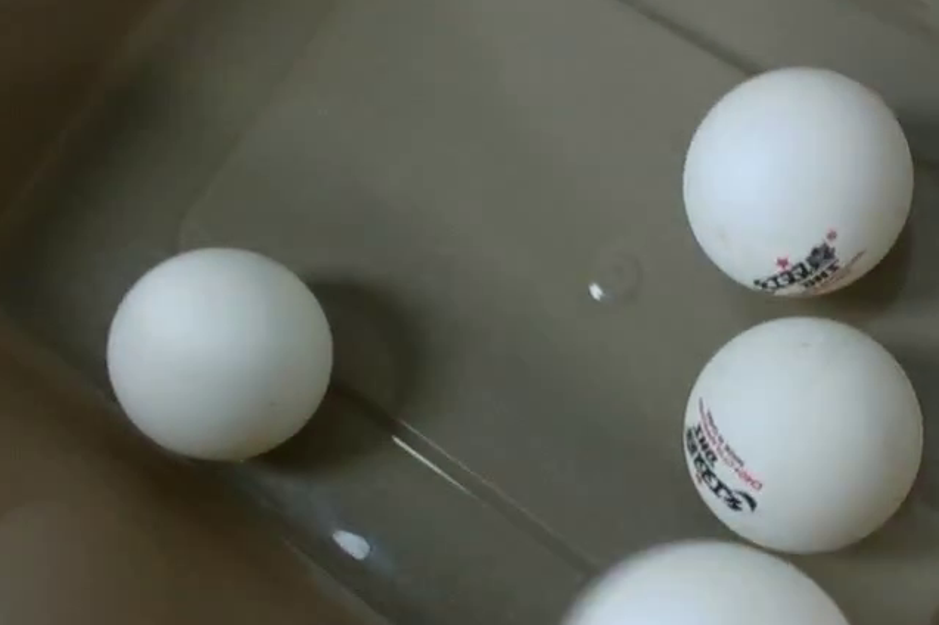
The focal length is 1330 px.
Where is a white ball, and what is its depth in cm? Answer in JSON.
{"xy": [218, 348], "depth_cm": 23.4}
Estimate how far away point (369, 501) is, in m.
0.259
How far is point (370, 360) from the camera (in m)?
0.264
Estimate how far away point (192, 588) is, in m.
0.229
